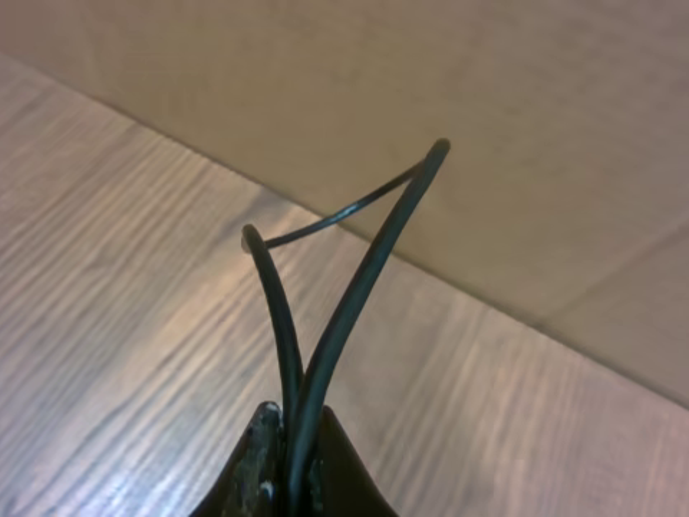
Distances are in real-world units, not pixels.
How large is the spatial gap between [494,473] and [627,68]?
0.222 m

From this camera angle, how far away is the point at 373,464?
273 mm

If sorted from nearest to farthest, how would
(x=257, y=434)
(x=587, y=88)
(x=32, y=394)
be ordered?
(x=257, y=434) → (x=587, y=88) → (x=32, y=394)

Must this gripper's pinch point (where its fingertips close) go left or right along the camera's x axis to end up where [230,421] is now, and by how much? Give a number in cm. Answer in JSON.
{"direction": "left", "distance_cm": 6.0}

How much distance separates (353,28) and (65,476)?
0.281m

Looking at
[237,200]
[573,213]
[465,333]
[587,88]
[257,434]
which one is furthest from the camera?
[237,200]

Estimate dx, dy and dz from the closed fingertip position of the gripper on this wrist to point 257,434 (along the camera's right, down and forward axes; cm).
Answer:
(-0.6, -0.6, -2.0)

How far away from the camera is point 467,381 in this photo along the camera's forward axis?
1.001 feet

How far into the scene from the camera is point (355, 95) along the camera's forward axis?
0.251m

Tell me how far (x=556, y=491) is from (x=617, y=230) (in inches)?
6.18

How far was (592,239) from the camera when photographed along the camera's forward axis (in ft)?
0.808

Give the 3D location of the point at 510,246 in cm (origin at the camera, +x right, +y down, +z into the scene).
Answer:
(9.6, -0.7, 27.9)

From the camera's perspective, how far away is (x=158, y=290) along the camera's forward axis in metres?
0.304

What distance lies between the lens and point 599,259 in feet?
0.834

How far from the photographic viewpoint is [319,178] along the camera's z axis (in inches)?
12.56

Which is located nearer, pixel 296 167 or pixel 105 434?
pixel 105 434

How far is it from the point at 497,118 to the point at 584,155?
0.041 m

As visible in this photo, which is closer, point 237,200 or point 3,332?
point 3,332

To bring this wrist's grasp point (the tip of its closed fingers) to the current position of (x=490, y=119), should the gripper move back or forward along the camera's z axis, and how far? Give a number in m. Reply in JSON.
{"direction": "forward", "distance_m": 0.127}

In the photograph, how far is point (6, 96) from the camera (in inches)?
14.39

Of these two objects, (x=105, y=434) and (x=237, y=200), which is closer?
(x=105, y=434)

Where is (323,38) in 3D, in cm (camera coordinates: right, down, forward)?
(-1.1, -11.1, 23.3)

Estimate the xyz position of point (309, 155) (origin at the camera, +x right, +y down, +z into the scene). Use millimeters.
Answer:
(-24, -68, 308)

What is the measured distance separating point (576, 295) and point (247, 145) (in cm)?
23.3

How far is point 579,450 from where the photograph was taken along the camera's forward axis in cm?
29.5

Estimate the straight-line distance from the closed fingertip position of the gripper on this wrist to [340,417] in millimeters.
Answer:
198

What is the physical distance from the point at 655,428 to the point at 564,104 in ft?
0.746
